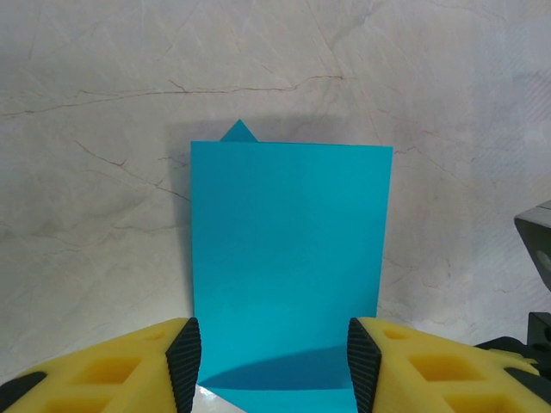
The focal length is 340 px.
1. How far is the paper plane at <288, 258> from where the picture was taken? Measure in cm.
15 cm, roughly.
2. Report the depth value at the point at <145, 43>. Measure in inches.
About 5 in from the camera.
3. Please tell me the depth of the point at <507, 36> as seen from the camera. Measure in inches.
About 13 in from the camera.
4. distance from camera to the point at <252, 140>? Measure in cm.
Looks like 16 cm.
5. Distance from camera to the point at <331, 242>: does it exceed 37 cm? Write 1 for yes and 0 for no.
0
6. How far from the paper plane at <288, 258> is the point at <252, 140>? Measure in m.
Best guess: 0.06 m.
